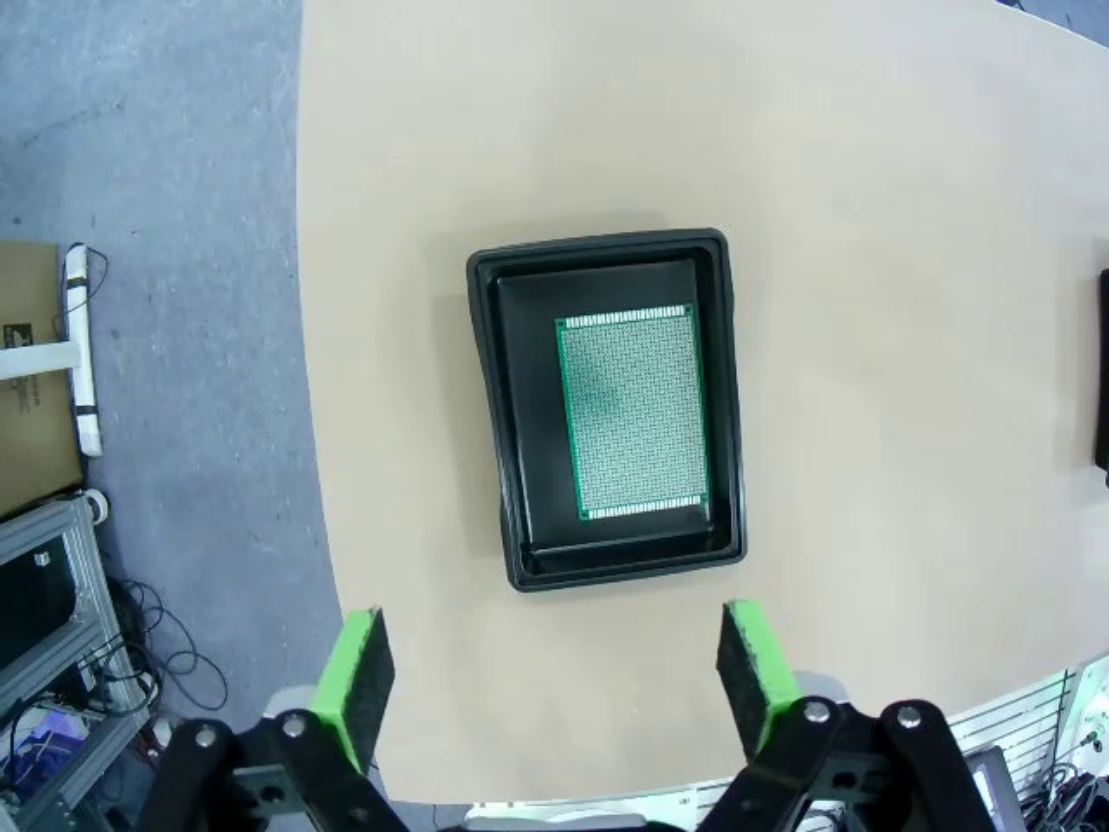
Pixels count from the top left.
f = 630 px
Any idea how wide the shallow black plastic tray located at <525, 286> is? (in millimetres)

133 millimetres

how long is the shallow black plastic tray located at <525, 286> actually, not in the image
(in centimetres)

19.0 centimetres

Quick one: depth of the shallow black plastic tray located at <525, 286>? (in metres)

0.343 metres

